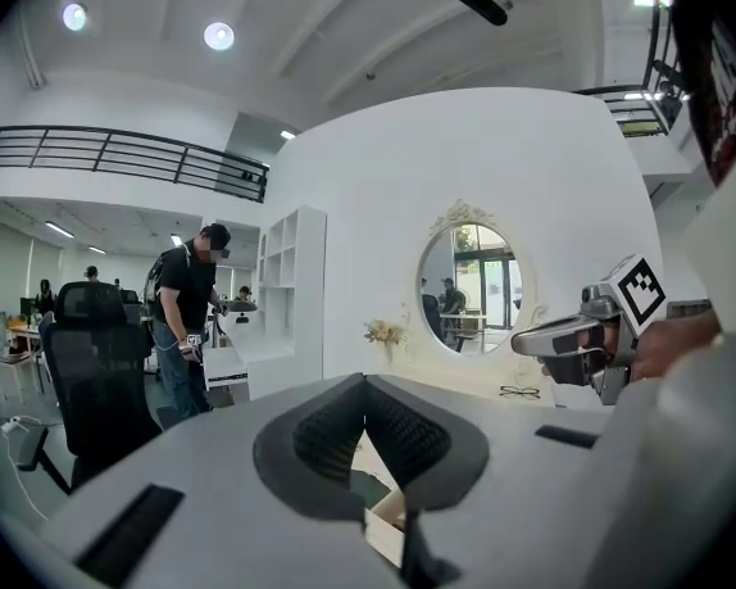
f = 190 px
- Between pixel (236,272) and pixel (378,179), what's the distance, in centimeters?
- Approx. 513.1 centimeters
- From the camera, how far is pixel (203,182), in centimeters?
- Approx. 228.4 centimeters
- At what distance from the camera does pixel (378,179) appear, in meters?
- Approx. 1.127 meters
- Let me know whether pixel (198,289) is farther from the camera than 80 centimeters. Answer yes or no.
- Yes
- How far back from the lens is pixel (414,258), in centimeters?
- Approx. 91.8 centimeters
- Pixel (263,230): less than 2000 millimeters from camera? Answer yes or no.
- No
